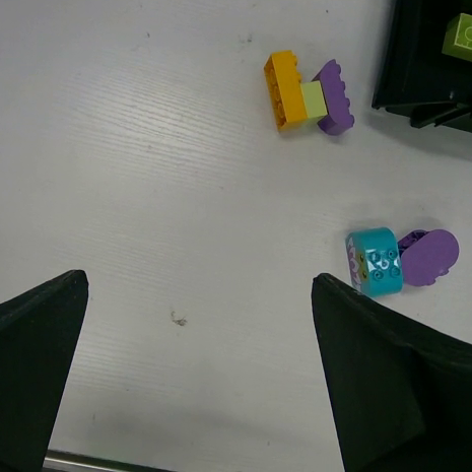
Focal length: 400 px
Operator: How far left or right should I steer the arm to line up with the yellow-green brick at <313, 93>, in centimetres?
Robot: right 9 centimetres
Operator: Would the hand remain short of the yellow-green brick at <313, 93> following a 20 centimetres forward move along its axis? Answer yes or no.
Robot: yes
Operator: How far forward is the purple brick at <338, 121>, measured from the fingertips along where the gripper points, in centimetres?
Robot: 22 centimetres
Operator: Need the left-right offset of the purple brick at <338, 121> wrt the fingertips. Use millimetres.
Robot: right 118 millimetres
